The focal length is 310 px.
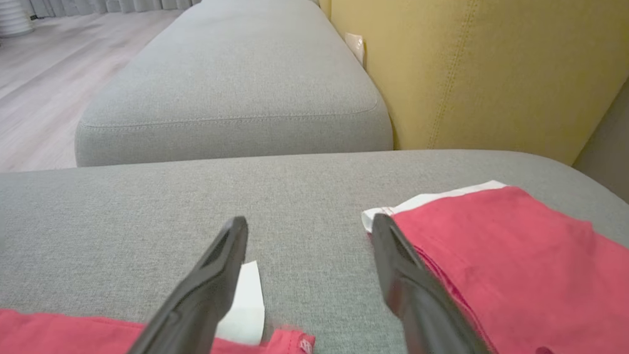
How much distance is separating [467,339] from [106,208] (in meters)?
0.294

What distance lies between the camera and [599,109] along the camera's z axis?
0.481m

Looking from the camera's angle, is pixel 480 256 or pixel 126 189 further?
pixel 126 189

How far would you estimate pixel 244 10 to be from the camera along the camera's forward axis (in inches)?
39.67

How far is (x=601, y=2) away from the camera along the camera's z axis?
0.385 meters

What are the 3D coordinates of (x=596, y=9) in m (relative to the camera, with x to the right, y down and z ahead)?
(0.348, -0.207, 0.389)

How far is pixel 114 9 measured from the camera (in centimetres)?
310.3

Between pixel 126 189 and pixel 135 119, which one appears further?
pixel 135 119

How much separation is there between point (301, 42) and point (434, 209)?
2.141 ft

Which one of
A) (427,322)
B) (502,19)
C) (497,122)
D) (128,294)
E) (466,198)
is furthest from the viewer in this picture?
(497,122)

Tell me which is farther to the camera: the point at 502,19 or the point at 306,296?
the point at 502,19

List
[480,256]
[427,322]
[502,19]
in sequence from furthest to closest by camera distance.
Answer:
1. [502,19]
2. [480,256]
3. [427,322]

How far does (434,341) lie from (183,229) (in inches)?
8.60

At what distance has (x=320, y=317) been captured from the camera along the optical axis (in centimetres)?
18.2

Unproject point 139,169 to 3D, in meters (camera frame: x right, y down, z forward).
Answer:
(-0.191, -0.008, 0.332)

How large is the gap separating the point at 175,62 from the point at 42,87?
4.758 ft

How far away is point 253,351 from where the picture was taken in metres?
0.156

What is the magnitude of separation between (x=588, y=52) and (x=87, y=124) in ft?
2.449

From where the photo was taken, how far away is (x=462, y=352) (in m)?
0.060

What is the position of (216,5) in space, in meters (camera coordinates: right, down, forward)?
(-0.349, -0.610, 1.130)

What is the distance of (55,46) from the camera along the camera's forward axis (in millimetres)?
2148

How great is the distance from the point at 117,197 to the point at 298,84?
1.216 feet

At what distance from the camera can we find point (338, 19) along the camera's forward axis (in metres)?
1.171
